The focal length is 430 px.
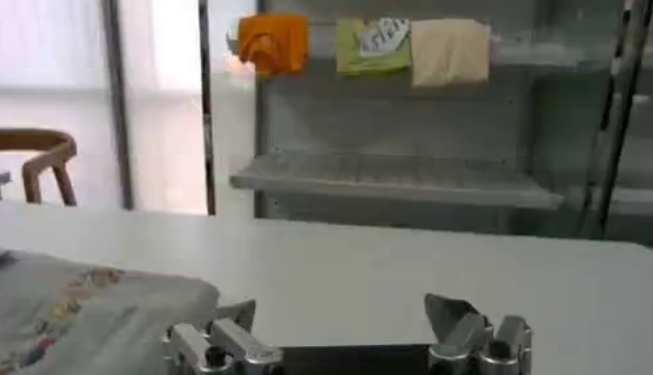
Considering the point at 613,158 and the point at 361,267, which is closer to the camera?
the point at 361,267

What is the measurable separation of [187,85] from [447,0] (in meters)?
1.049

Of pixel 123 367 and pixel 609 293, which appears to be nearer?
pixel 123 367

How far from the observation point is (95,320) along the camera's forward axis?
1.055ft

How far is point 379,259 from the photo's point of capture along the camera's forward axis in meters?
0.529

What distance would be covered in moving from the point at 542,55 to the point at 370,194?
0.548 meters

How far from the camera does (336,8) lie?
4.823 feet

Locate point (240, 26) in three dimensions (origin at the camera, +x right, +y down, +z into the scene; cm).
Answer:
(-21.9, -40.9, 113.7)

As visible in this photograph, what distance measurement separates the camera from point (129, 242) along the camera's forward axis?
559mm

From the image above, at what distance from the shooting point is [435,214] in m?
1.501

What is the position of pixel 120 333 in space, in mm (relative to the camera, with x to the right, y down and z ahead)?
(-152, 108, 313)

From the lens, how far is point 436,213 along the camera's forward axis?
4.916ft

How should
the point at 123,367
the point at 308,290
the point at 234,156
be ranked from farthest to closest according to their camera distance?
the point at 234,156, the point at 308,290, the point at 123,367

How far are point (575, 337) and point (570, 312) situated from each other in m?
0.046

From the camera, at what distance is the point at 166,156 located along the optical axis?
6.201 feet

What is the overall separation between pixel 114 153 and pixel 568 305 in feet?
6.323

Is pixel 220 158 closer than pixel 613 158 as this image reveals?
No

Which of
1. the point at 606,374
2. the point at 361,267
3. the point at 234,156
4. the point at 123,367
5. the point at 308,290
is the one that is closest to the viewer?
the point at 123,367

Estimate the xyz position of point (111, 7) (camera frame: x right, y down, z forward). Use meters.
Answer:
(-0.860, -0.718, 1.783)

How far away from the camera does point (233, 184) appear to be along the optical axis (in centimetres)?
121.3

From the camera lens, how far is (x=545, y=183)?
1.280 metres

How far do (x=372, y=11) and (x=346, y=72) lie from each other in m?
0.465

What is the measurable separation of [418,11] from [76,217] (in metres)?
1.209
